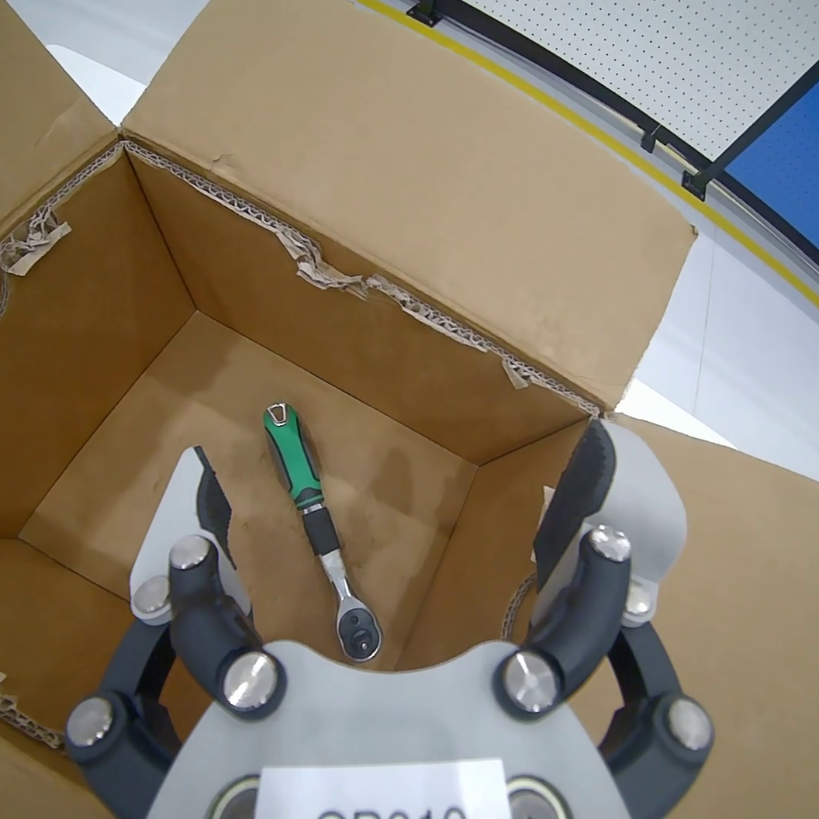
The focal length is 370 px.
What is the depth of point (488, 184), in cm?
19.0
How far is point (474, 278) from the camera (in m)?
0.19
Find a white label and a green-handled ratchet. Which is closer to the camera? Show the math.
White label: at (379, 792), depth ~ 4.7 cm
Green-handled ratchet: at (314, 526), depth ~ 27.6 cm
Comparison: 4.7 < 27.6
Closer to the camera: white label
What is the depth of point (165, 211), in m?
0.21
